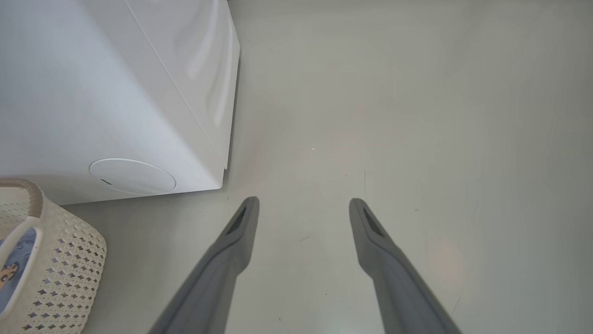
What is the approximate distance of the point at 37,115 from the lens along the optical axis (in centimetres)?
20.5

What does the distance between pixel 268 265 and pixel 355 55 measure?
50.1 centimetres

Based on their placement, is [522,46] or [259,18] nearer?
[522,46]

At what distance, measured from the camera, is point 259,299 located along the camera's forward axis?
29.6cm

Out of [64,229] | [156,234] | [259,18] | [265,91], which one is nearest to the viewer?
[64,229]

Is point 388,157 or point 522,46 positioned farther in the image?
point 522,46

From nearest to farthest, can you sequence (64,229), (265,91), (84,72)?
(84,72) → (64,229) → (265,91)

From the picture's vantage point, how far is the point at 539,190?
0.336 metres

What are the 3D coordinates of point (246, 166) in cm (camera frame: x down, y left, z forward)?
(0.0, 8.8, 40.5)

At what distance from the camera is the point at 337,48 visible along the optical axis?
1.884 feet

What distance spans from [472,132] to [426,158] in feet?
0.349

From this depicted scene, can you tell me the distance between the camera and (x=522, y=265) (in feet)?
0.939

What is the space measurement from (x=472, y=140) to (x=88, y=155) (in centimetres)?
56.5

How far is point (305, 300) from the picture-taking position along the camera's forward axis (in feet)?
0.956

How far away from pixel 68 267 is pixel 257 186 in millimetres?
262

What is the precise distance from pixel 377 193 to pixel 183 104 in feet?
0.960

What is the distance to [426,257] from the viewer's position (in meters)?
0.305

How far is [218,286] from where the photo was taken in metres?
0.064

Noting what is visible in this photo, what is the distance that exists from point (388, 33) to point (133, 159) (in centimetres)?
63.8

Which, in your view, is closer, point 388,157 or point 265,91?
point 388,157

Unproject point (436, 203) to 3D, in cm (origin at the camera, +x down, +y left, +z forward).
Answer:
(5.3, -20.7, 34.2)

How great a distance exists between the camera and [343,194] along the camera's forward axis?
363mm

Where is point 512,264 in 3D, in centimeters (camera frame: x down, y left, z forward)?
(12.6, -27.9, 28.8)
